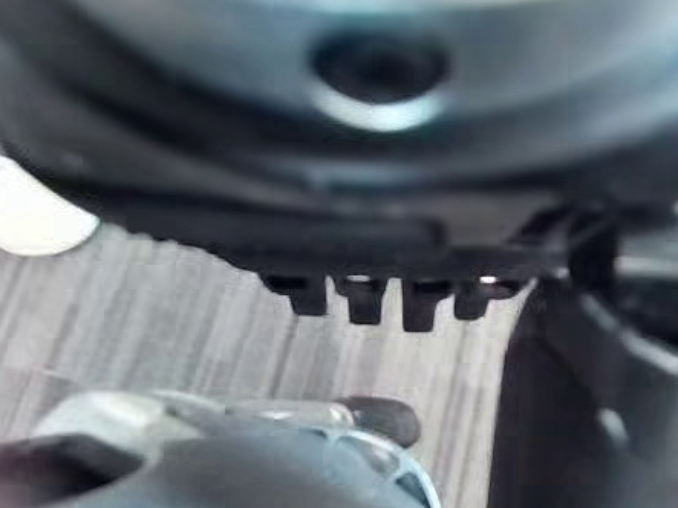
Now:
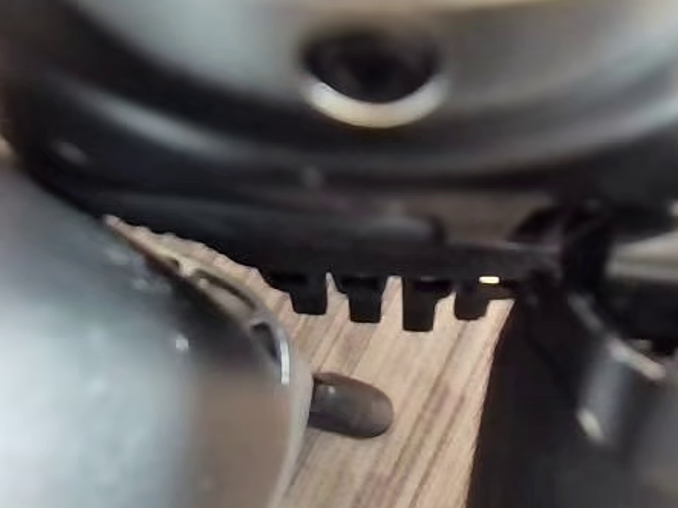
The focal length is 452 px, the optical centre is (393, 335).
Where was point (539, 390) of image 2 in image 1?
on the gripper
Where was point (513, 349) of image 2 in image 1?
on the gripper
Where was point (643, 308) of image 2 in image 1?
on the gripper
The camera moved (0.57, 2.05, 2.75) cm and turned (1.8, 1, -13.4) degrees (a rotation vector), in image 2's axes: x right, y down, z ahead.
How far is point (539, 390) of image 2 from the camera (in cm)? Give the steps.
In image 1: it moves with the camera, so can't triangulate
Estimated depth: about 5.4 cm
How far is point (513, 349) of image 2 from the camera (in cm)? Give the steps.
In image 1: it moves with the camera, so can't triangulate
Estimated depth: about 6.1 cm
